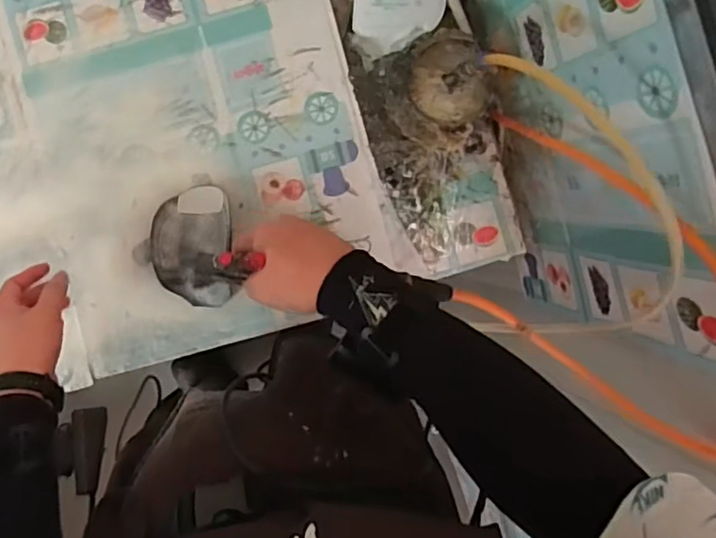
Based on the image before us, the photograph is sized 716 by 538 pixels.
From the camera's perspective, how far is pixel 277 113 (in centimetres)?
70.5

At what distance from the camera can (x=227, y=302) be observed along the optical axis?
699 millimetres

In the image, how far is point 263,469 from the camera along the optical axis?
431mm

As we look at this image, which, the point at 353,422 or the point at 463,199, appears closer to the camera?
the point at 353,422

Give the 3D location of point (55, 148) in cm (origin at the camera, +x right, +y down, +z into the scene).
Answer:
(-37.3, -14.8, 67.6)

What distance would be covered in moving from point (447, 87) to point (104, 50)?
0.415m

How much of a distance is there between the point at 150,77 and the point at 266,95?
0.144 meters

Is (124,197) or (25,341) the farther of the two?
(124,197)

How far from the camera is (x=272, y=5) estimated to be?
27.18 inches

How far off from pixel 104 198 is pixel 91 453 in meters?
0.318

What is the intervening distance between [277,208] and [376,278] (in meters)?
0.271

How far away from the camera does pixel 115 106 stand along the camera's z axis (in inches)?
26.81

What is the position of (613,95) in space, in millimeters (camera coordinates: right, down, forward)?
(210, -146, 516)

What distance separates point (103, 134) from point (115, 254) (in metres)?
0.149

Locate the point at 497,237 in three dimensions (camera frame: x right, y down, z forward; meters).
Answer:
(0.166, -0.040, 0.750)

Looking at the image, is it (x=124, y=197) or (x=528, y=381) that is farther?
(x=124, y=197)

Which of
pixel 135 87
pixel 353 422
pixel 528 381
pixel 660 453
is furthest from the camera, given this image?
pixel 135 87

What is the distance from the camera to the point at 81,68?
26.51 inches

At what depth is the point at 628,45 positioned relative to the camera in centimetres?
47.8

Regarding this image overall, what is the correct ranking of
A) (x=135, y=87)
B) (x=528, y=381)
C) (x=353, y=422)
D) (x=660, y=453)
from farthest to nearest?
(x=135, y=87) → (x=660, y=453) → (x=353, y=422) → (x=528, y=381)

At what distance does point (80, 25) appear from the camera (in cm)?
66.8

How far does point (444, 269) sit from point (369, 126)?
0.646 feet

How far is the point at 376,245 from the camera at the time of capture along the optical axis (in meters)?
0.725
